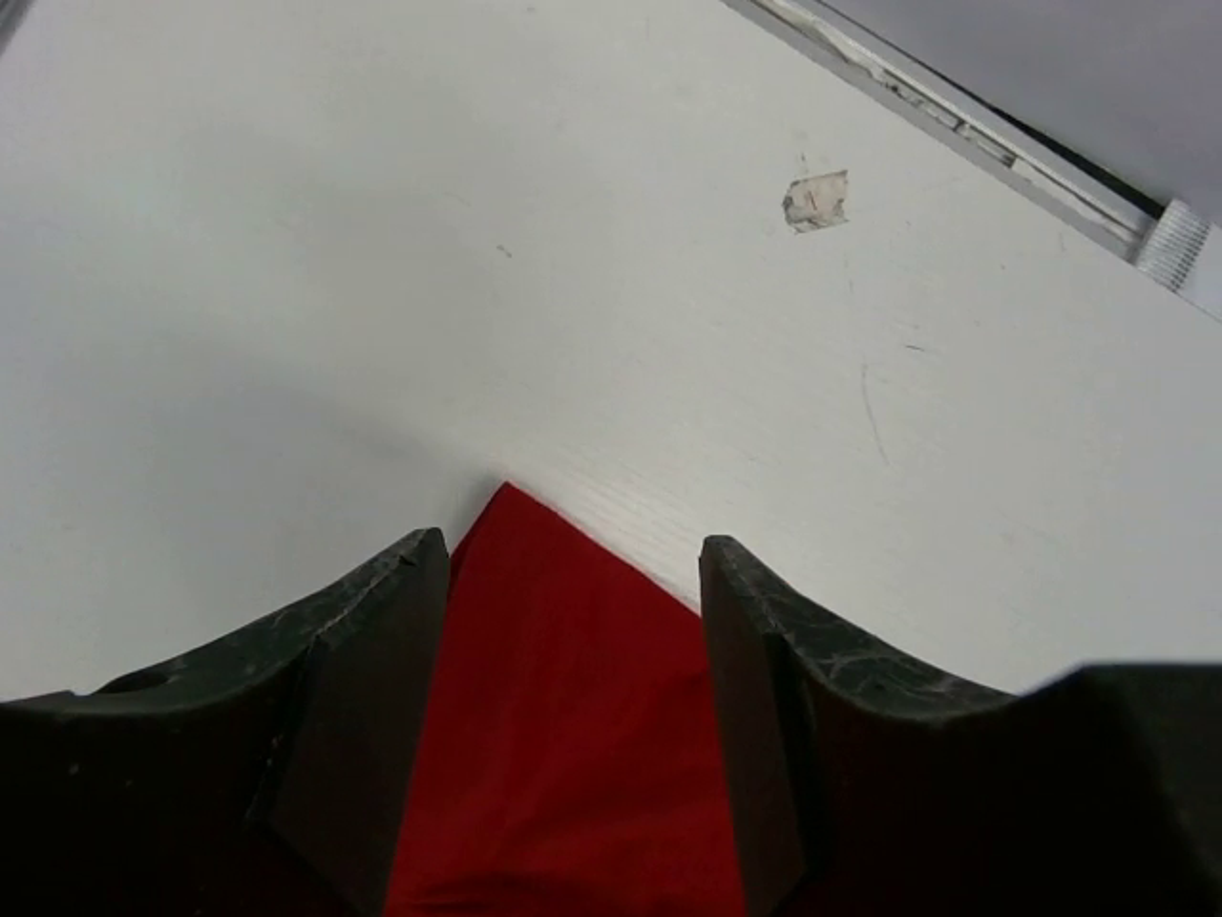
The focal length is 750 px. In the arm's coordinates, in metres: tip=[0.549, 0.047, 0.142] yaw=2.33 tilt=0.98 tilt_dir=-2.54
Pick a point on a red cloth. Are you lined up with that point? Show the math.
Red cloth: pixel (566, 797)
Spot straight below the gripper: (510, 539)
Error right in the picture ≈ 0.021 m
Error up in the picture ≈ -0.091 m
Picture right, in the arm's axes = (cos(yaw), sin(yaw)) = (cos(2.33), sin(2.33)) = (-0.688, 0.725)
Picture up, in the arm's axes = (-sin(yaw), cos(yaw)) = (-0.725, -0.688)
Move = error right · picture right + error up · picture up = 0.021 · (-0.688, 0.725) + (-0.091) · (-0.725, -0.688) = (0.052, 0.078) m
New position = tip + move = (0.549, 0.047) + (0.052, 0.078) = (0.601, 0.125) m
Distance to move = √(0.052² + 0.078²) = 0.094 m
Lined up (within 0.02 m)? 0.094 ≥ 0.02, so no
